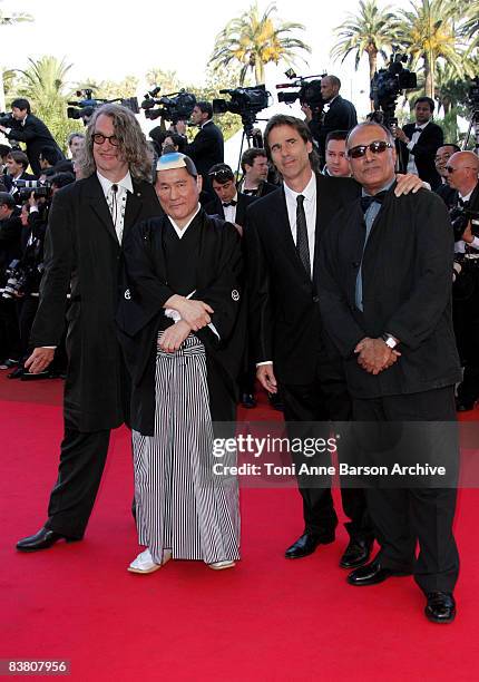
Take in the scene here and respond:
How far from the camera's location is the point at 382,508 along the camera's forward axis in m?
3.59

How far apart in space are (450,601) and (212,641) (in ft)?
2.82

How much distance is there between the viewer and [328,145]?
5555 millimetres

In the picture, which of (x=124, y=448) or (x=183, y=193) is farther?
(x=124, y=448)

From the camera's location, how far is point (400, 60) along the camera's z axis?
7.91m

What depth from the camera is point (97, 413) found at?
13.5 feet

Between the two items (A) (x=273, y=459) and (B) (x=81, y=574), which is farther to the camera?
(A) (x=273, y=459)

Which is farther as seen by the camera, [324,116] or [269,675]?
[324,116]

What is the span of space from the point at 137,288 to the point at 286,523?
1391 millimetres

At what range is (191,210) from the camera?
375 centimetres

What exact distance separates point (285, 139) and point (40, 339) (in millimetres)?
1403

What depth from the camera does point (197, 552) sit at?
3.81 metres

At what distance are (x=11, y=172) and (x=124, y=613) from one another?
23.8ft

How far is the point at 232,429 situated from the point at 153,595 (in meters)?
0.76

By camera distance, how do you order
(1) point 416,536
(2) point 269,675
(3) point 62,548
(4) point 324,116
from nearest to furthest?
1. (2) point 269,675
2. (1) point 416,536
3. (3) point 62,548
4. (4) point 324,116

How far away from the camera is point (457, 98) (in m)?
32.6

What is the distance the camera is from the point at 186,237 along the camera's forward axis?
3.78 metres

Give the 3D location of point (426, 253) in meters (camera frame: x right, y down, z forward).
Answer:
(0.67, -0.31, 3.27)

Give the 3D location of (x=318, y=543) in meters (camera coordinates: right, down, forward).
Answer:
(0.34, 0.88, 4.01)

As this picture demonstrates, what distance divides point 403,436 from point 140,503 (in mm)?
1166

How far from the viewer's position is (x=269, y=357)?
154 inches

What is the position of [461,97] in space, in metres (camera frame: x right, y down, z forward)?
(7.79, -8.53, 32.12)

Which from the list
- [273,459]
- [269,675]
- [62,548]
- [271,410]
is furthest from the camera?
[271,410]
